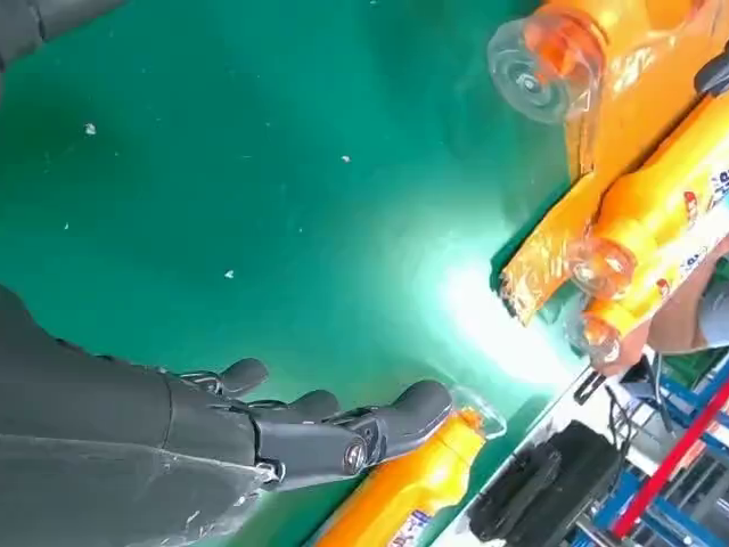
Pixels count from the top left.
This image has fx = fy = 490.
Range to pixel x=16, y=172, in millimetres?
163
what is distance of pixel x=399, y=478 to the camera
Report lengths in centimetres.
43.7
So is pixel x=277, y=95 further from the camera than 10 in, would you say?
No
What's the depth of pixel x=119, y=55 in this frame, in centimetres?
16.7
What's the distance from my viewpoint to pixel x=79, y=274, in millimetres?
196
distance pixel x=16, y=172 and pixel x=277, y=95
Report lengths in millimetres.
108
